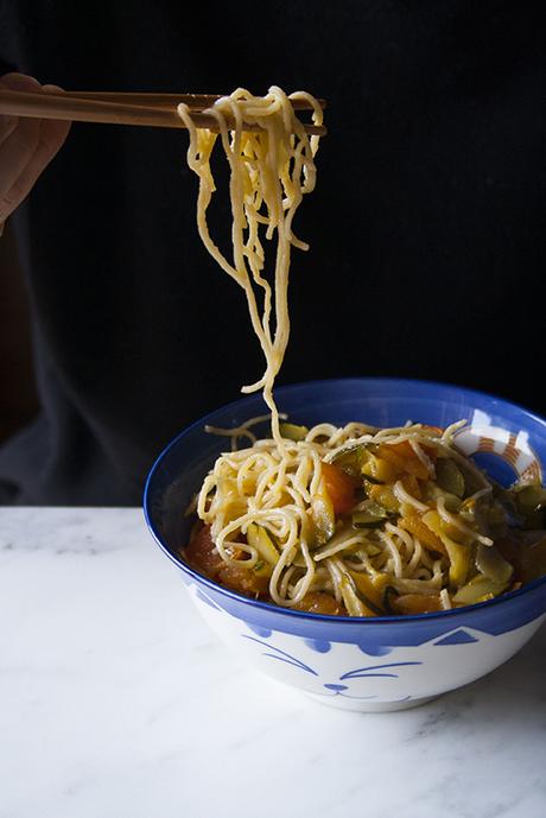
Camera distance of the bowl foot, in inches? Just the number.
23.6
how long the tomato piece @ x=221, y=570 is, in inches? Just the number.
1.6
